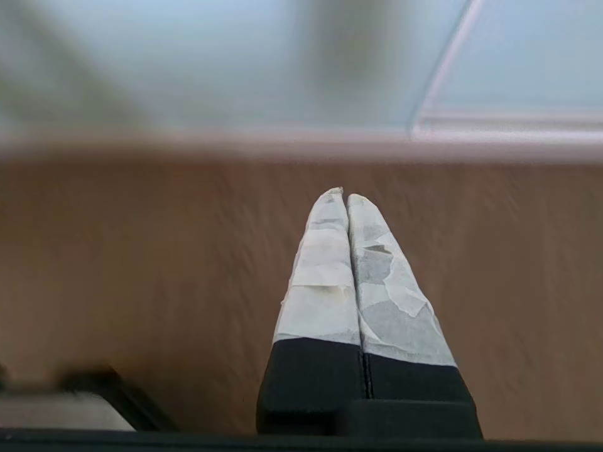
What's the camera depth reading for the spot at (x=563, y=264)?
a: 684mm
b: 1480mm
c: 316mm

a

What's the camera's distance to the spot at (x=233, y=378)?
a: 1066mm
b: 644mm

b

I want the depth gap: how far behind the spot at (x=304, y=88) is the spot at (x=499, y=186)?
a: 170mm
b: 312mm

a

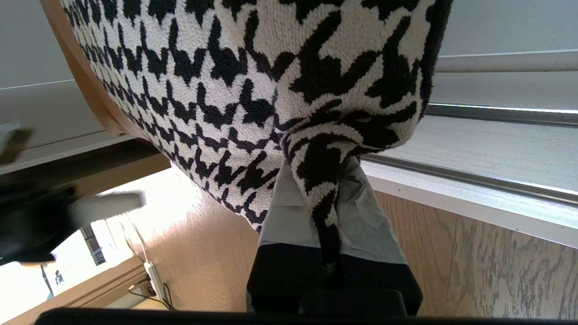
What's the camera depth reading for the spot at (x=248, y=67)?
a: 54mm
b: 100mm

b

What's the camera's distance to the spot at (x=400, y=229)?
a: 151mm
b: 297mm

b

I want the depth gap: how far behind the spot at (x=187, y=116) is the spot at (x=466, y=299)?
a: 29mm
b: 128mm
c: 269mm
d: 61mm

b

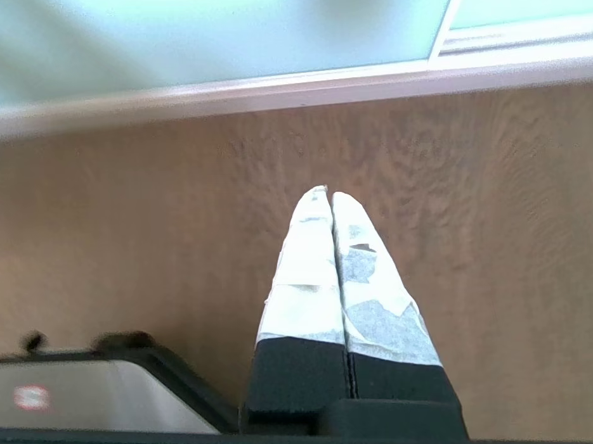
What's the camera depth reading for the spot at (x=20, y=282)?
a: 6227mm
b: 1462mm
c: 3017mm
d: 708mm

d

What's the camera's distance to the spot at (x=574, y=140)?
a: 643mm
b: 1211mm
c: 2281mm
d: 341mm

a

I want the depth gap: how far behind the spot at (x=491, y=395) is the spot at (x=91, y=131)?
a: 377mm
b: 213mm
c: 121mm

c

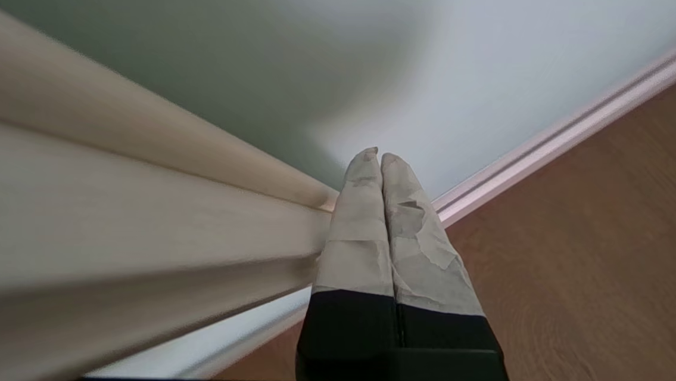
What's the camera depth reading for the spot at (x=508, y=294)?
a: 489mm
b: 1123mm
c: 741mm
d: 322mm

c

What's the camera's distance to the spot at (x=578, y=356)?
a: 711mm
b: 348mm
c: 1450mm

a

